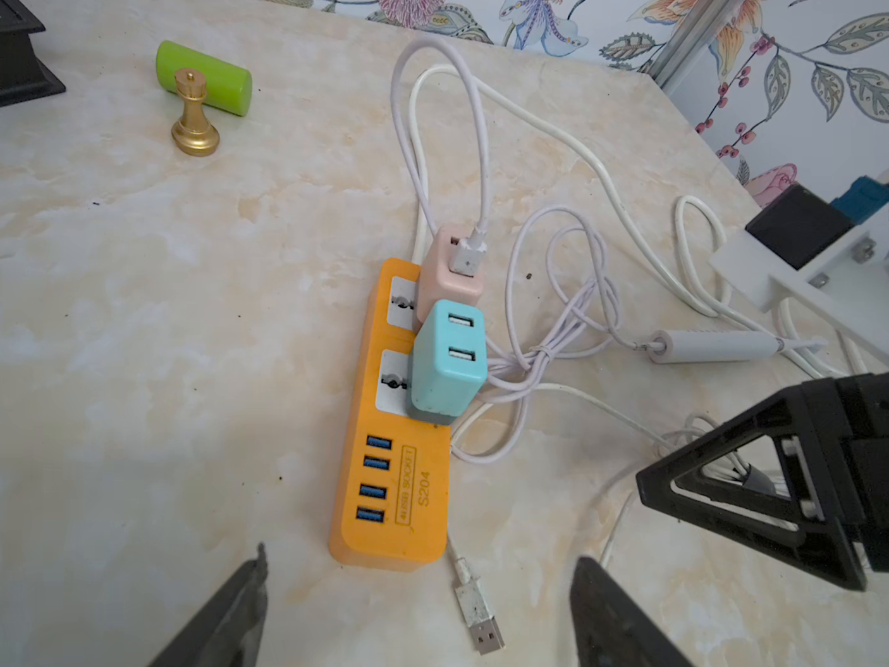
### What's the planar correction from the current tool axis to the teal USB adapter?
Right 1.2 cm, then up 0.6 cm.

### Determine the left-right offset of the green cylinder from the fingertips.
Left 13.7 cm.

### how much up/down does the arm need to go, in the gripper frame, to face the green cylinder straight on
Up 10.9 cm.

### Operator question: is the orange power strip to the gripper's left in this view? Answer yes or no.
Yes.

